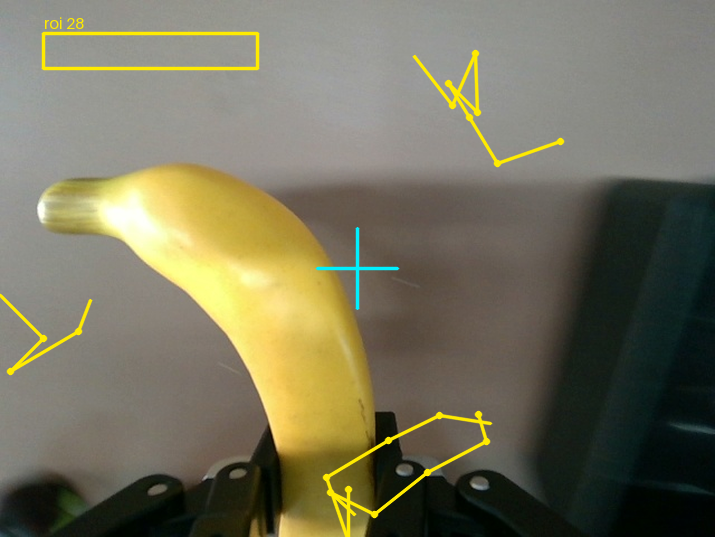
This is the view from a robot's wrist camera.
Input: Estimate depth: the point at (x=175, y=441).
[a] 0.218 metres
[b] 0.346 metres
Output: b
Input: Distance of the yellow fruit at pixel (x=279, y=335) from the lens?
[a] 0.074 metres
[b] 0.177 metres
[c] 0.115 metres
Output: c
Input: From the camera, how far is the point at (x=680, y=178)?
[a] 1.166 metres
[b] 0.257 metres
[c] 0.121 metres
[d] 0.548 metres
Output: b
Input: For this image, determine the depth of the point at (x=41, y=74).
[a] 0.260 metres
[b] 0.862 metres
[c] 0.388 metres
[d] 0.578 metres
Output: a
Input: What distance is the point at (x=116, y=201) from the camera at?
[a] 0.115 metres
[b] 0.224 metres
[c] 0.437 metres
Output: a
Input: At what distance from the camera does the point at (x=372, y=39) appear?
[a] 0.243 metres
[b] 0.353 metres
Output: a
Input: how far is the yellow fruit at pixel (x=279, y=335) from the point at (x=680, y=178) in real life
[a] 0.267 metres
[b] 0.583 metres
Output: a
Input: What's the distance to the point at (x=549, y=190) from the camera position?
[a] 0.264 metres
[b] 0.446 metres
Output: a
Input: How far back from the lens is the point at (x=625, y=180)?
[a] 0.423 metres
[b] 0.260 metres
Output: b
